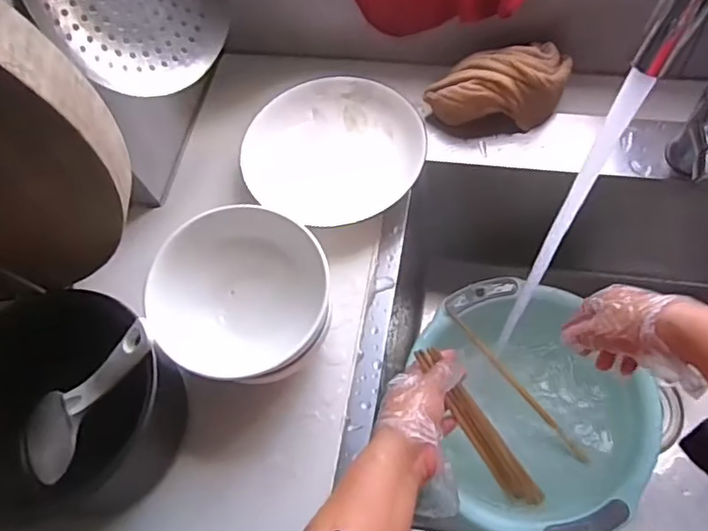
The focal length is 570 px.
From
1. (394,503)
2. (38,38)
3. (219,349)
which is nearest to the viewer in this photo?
(38,38)

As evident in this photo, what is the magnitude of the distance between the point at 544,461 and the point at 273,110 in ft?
1.586

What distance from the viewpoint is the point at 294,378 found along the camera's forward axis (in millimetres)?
505

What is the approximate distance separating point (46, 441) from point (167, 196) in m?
0.256

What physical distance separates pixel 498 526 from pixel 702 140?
1.331ft

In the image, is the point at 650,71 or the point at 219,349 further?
the point at 219,349

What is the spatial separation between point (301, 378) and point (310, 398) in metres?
0.019

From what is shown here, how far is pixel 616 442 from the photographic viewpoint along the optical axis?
59.8 centimetres

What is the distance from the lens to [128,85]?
467 millimetres

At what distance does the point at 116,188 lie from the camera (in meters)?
0.397

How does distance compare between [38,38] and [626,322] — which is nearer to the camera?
[38,38]

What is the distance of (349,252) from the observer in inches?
21.95

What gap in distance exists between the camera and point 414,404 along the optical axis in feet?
1.515

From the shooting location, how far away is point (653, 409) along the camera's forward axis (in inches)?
22.08

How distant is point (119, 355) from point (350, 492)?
7.73 inches

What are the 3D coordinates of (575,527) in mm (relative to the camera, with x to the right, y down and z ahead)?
(212, 250, 530)

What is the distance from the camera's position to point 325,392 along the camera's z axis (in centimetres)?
49.5

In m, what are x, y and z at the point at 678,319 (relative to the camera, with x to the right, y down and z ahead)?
(0.237, 0.040, 0.400)

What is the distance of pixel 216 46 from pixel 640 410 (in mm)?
545

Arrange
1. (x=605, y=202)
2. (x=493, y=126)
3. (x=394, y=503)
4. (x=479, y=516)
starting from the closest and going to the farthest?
(x=394, y=503) < (x=479, y=516) < (x=493, y=126) < (x=605, y=202)

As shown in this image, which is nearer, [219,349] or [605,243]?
[219,349]

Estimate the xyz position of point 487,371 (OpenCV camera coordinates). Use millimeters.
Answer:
(152, 120, 636)

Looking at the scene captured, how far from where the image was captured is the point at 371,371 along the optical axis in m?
0.497
